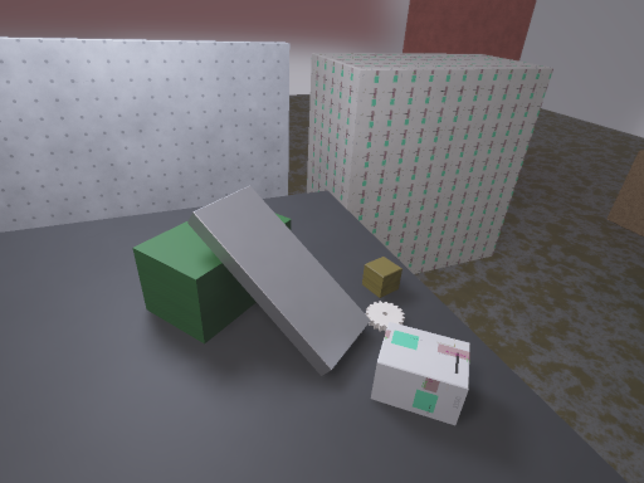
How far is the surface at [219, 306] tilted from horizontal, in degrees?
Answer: About 90 deg
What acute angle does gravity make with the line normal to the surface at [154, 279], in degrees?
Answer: About 90 deg
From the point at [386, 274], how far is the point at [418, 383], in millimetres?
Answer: About 149mm
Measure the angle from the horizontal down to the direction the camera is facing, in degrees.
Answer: About 31 deg
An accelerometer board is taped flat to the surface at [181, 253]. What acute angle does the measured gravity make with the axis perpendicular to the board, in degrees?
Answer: About 0 deg
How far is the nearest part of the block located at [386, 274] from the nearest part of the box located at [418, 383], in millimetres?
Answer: About 86mm
